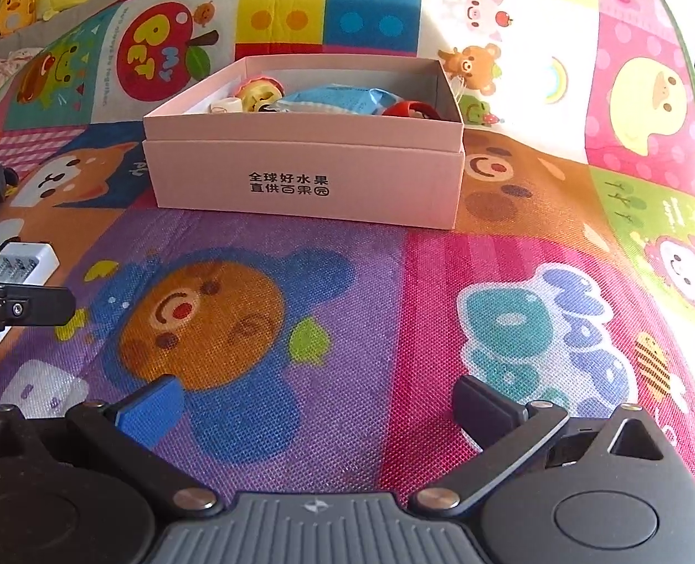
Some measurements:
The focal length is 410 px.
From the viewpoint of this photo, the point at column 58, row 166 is thirty-five centimetres away.
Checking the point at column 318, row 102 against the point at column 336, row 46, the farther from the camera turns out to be the point at column 336, row 46.
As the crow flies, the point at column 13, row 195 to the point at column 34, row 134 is twenty-one centimetres.
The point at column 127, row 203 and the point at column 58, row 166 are seventeen centimetres apart.
